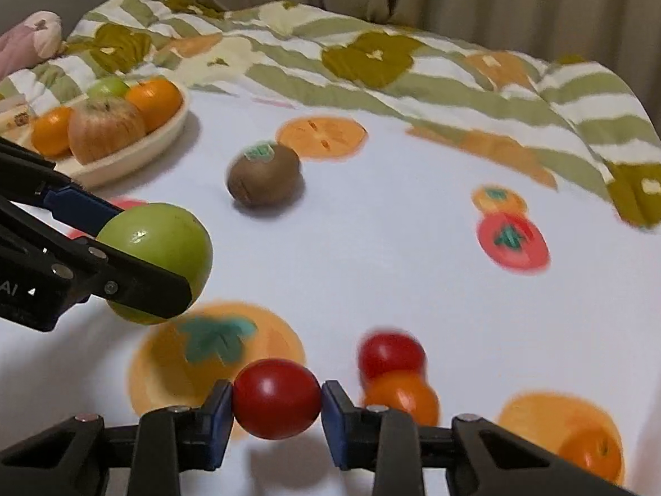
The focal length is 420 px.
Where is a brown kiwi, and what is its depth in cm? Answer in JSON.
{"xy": [265, 173], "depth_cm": 28.5}
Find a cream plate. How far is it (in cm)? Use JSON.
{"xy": [132, 156], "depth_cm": 33.3}
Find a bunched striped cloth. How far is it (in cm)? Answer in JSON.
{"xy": [380, 63], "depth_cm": 85.5}
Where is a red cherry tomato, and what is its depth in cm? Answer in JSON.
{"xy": [277, 398], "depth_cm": 13.1}
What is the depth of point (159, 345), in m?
0.239
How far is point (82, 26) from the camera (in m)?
1.141
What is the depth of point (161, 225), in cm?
17.1
